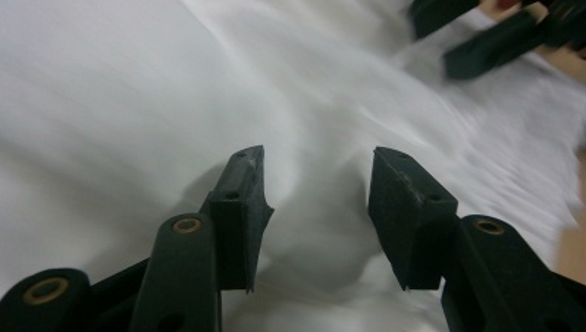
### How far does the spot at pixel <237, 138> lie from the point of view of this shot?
15.0 cm

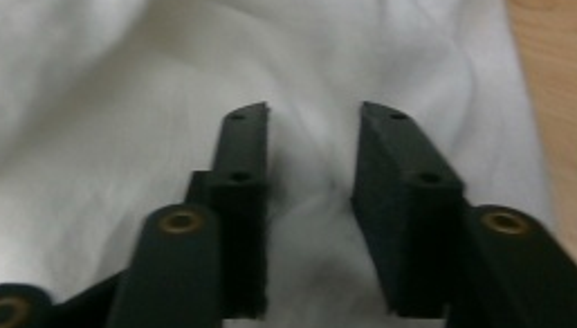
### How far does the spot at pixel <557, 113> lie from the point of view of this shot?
12.3 cm

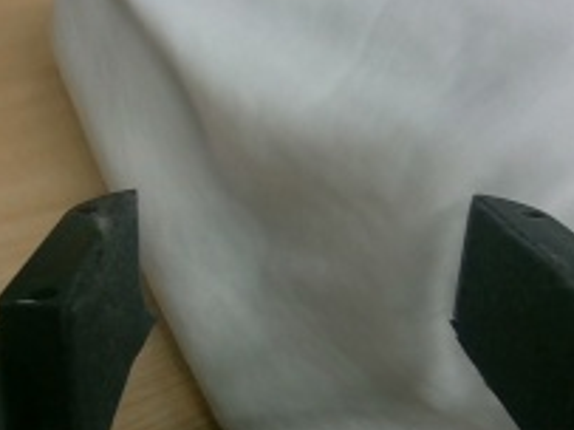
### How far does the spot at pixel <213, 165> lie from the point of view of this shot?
15.3 cm

